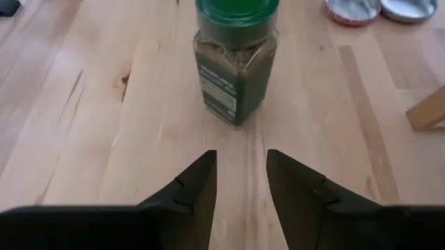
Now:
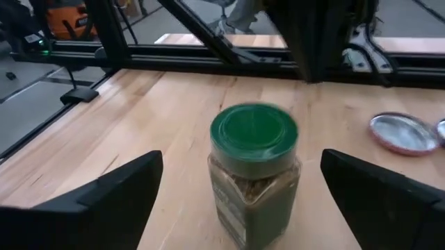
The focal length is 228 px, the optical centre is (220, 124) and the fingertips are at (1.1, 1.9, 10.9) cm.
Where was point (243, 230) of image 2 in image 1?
[233, 101]
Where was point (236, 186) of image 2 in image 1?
[226, 59]
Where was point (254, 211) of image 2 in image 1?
[244, 79]
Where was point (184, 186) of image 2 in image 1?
[163, 87]
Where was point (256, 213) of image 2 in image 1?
[245, 81]
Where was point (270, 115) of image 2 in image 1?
out of view
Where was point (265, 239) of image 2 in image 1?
[250, 107]
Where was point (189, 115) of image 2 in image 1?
[145, 16]
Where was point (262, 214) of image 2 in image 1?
[249, 82]
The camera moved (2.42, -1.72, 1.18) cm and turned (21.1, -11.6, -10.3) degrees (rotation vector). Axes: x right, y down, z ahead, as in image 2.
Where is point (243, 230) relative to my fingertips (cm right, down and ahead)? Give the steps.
Match in image 1: (233, 101)
Lens distortion: small
Without the rotation = (233, 101) rotated by (-21.1, 11.6, 10.3) degrees = (278, 194)
Shift in y = 194 - 230 = -36 px
Pixels from centre = 194 - 124 = 70 px
Depth = (focal length * move down - pixels from centre * move ahead) / shift = (228 * (-1.72) - 70 * 1.18) / (-36) = (-392.16 - 82.6) / (-36) = -474.76 / (-36) = 13.2 cm
Right of the camera = (x - centre x) * depth / focal length = (243 - 220) * 13.2 / 228 = 1.3 cm
Down from the camera = (y - centre y) * depth / focal length = (230 - 124) * 13.2 / 228 = 6.1 cm
From the fingertips = (right, down, depth) - fingertips = (1.3, 6.1, 13.2) - (1.1, 1.9, 10.9) = (0.2, 4.2, 2.3) cm
Is that point where the fingertips would close? no
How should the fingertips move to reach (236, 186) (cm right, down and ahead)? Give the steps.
Match in image 1: (226, 59)
Lens distortion: small
Without the rotation = (226, 59) rotated by (-21.1, 11.6, 10.3) degrees = (276, 150)
Shift in x = 276 - 236 = 40 px
Pixels from centre = 276 - 220 = 56 px
Depth = (focal length * move right - pixels from centre * move ahead) / shift = (228 * 2.42 - 56 * 1.18) / 40 = (551.76 - 66.08) / 40 = 485.68 / 40 = 12.1 cm
Right of the camera = (x - centre x) * depth / focal length = (236 - 220) * 12.1 / 228 = 0.8 cm
Down from the camera = (y - centre y) * depth / focal length = (186 - 124) * 12.1 / 228 = 3.3 cm
From the fingertips = (right, down, depth) - fingertips = (0.8, 3.3, 12.1) - (1.1, 1.9, 10.9) = (-0.3, 1.4, 1.2) cm
Is that point where the fingertips would close? no
